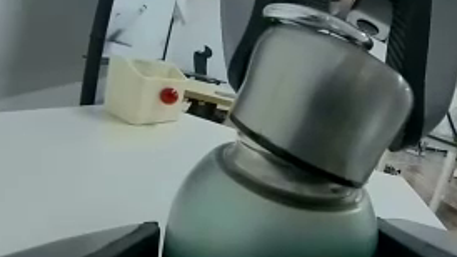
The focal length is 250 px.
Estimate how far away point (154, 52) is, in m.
1.37
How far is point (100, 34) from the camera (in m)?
0.58
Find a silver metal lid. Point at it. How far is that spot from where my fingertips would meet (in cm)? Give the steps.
Where the fingertips would meet: pixel (277, 211), depth ≈ 11.0 cm
Silver metal lid: pixel (321, 92), depth ≈ 6.6 cm
Forward = object depth − fingertip depth = 6.6 − 11.0 = -4.4 cm
Right of the fingertips ≈ 0.8 cm
Down from the fingertips ≈ -5.4 cm
Straight-line distance = √(forward² + right² + down²) = √((-4.4)² + 0.8² + (-5.4)²) = 7.0 cm
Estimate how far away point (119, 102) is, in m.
0.40
